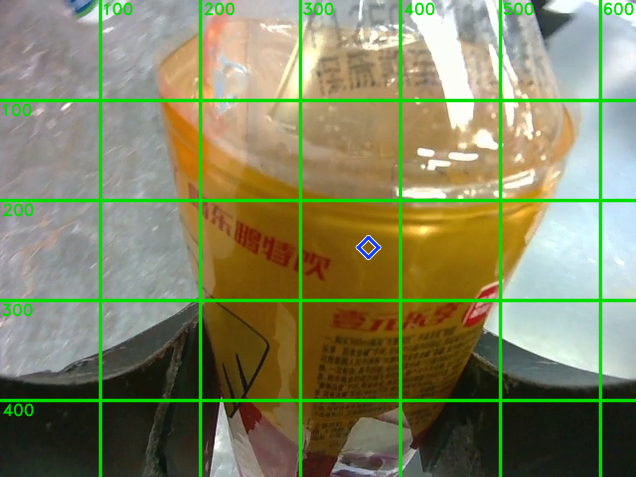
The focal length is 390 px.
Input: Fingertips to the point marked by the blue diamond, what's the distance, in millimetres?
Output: 93 millimetres
